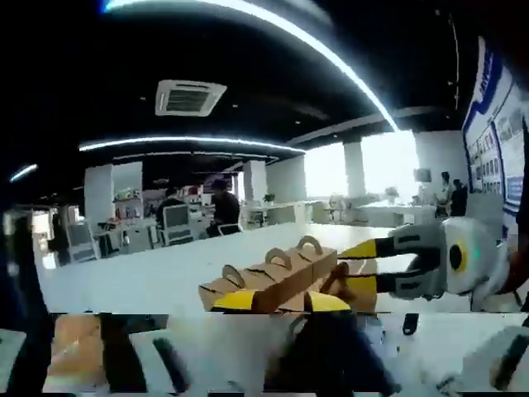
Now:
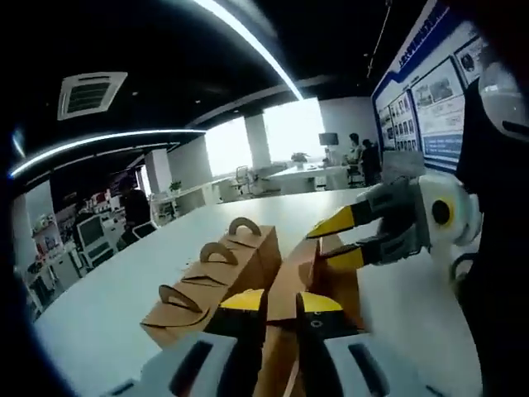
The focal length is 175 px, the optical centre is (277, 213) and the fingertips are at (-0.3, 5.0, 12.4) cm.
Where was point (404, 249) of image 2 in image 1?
[422, 289]
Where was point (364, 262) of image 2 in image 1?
[377, 289]
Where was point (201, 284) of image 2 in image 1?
[257, 275]
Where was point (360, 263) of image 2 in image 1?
[374, 289]
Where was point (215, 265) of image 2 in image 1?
[274, 266]
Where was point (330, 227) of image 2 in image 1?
[355, 252]
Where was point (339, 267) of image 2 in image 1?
[354, 287]
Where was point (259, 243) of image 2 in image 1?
[316, 260]
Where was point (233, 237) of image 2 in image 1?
[299, 250]
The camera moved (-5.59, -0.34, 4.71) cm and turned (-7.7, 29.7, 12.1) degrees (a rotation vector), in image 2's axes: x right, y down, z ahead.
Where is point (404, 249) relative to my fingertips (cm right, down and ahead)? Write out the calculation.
In image 1: (422, 289)
Lens distortion: too large to triangulate
Depth by eye ≈ 15.3 cm
Right of the camera ≈ 14.0 cm
Down from the camera ≈ 4.0 cm
From the fingertips = (right, down, depth) - fingertips = (14.0, 4.0, 15.3) - (-0.3, 5.0, 12.4) = (14.3, -1.0, 2.9) cm
Between the fingers? no
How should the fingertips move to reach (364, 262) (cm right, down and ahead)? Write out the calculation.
In image 1: (377, 289)
Lens distortion: too large to triangulate
Depth by eye ≈ 15.3 cm
Right of the camera ≈ 8.5 cm
Down from the camera ≈ 4.8 cm
From the fingertips = (right, down, depth) - fingertips = (8.5, 4.8, 15.3) - (-0.3, 5.0, 12.4) = (8.8, -0.2, 2.9) cm
Between the fingers? no
